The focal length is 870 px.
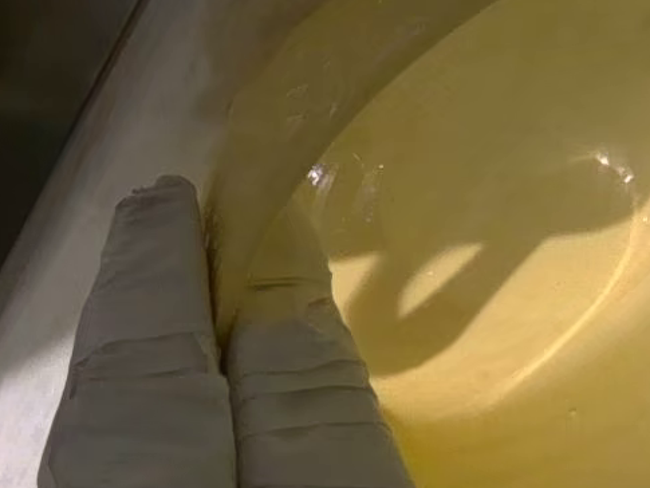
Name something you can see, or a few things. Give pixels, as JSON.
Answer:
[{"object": "counter", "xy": [10, 422]}]

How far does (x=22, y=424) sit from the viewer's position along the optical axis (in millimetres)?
192

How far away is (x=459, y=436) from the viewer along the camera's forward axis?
20.2 centimetres

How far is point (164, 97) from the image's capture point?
0.501 feet

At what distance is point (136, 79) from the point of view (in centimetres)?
15.1

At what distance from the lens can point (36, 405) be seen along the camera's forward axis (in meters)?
0.189
